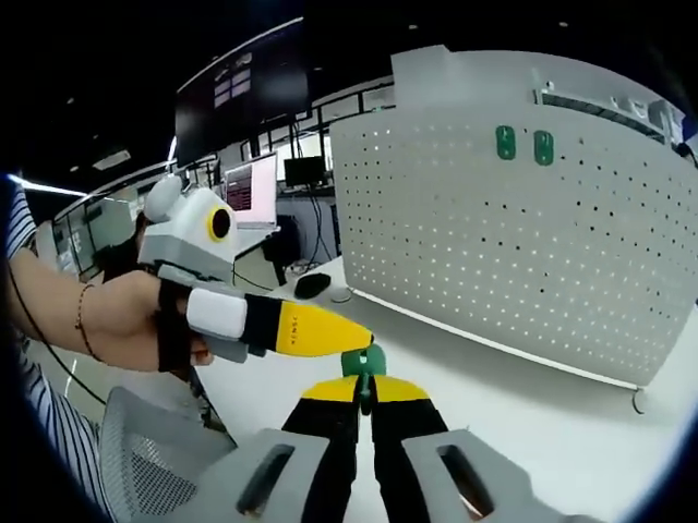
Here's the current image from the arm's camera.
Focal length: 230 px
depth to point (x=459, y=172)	0.273 meters
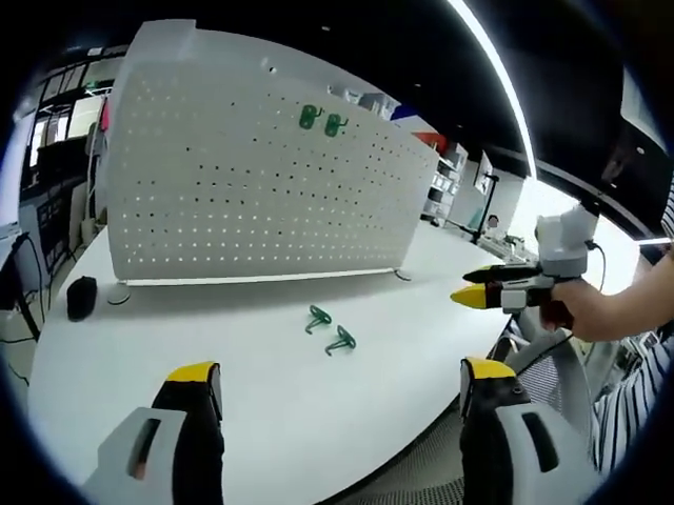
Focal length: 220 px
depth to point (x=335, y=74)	2.278 meters
